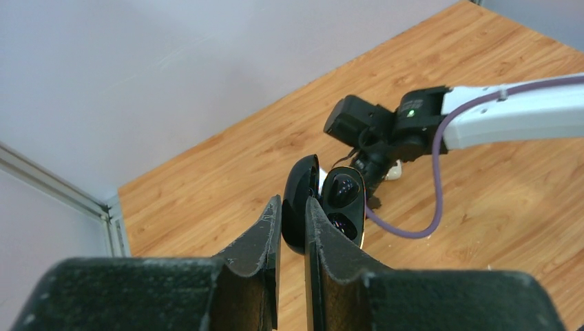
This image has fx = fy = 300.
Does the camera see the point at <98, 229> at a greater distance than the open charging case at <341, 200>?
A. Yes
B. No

A.

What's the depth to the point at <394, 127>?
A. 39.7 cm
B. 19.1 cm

A.

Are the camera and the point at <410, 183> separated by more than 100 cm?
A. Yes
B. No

B.

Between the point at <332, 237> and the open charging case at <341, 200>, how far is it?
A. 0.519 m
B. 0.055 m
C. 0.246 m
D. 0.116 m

B.

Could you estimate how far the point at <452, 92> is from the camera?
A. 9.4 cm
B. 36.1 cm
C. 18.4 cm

B.

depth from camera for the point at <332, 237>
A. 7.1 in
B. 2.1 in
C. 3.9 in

C.

